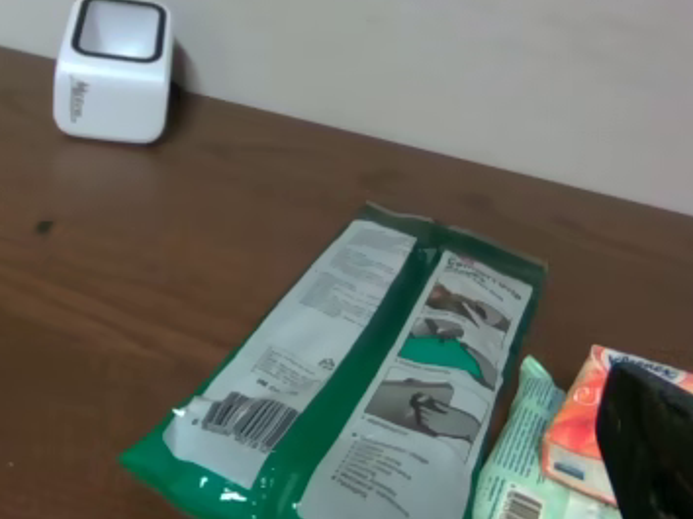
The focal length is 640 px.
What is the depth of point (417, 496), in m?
0.25
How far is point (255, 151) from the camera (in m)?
0.55
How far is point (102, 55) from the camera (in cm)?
49.9
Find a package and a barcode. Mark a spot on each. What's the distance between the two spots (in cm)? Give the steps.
Package: at (314, 453), depth ≈ 26.6 cm
Barcode: at (247, 420), depth ≈ 28.2 cm
Offset in the image plane ≈ 3.0 cm
Depth offset = 28.2 − 26.6 = 1.6 cm
Distance = √(offset in the image plane² + depth offset²) = √(3.0² + 1.6²) = 3.4 cm
